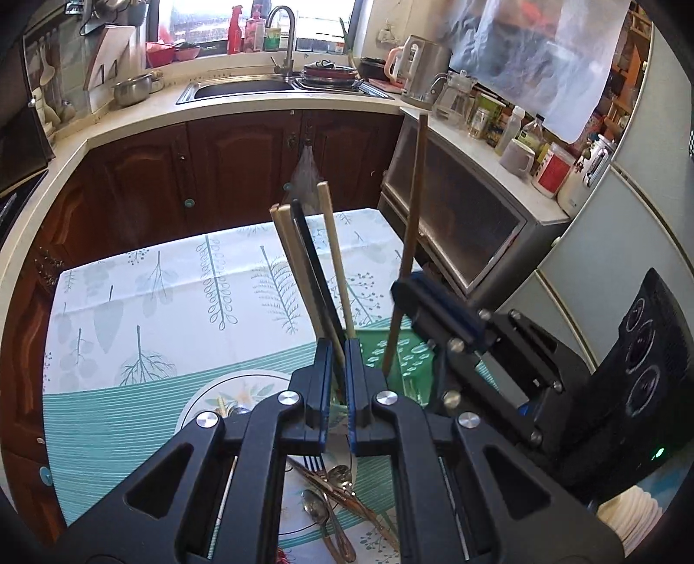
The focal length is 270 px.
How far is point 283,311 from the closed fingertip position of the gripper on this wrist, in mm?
197

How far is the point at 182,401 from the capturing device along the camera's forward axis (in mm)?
219

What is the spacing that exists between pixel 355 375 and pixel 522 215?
0.704m

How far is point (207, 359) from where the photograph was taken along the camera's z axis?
256 millimetres

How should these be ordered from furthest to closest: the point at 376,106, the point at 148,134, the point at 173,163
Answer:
the point at 376,106, the point at 173,163, the point at 148,134

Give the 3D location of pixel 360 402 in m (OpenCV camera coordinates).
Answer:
(0.005, 0.040, 0.077)

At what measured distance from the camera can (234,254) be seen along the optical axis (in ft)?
1.174

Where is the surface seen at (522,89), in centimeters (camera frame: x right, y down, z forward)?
(74.2, -77.3, 71.0)

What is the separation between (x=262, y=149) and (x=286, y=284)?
57.4 cm

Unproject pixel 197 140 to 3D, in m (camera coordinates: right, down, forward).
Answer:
(-0.415, -0.383, 0.603)

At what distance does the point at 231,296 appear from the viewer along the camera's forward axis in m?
0.314

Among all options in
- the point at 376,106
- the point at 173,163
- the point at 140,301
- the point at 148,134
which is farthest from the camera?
the point at 376,106

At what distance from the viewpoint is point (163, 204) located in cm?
68.8

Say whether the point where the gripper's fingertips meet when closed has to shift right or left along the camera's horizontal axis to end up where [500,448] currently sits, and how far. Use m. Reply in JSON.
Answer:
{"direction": "right", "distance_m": 0.042}

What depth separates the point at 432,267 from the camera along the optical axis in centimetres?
94.7

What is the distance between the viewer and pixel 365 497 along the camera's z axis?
19.1cm

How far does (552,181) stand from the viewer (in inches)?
25.75

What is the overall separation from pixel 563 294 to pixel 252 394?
0.722 m

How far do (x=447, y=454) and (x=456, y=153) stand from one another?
0.834 m

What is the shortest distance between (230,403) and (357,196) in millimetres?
915

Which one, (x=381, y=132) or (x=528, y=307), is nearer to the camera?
(x=528, y=307)

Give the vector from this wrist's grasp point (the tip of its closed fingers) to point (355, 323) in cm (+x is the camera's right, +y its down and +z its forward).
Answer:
(1.4, 2.4, 19.2)

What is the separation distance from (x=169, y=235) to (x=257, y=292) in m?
0.694

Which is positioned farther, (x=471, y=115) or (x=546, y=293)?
(x=471, y=115)

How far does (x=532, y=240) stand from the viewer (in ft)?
1.968

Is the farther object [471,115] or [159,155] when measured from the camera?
[471,115]

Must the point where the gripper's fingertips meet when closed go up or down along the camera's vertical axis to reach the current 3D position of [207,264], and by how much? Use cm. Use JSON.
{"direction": "up", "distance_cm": 5.0}
